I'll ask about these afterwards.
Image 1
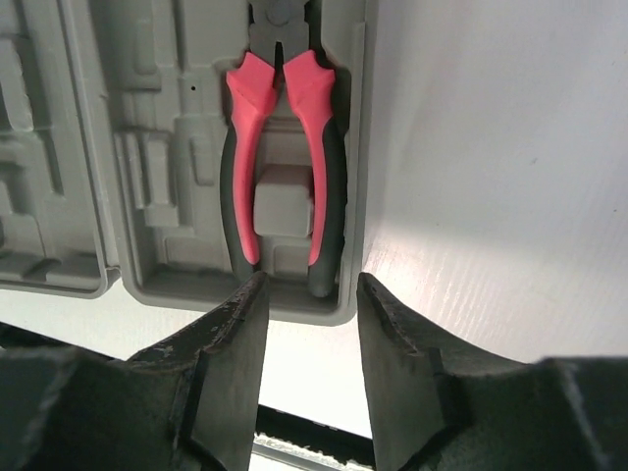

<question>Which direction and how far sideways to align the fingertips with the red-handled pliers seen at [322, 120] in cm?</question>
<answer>right by 0.4</answer>
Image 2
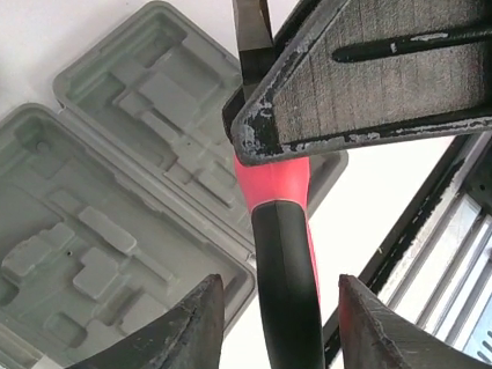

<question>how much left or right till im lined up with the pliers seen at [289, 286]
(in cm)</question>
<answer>right by 0.3</answer>
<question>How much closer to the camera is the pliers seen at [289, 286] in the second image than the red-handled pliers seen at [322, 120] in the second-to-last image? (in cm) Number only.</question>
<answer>2.8</answer>
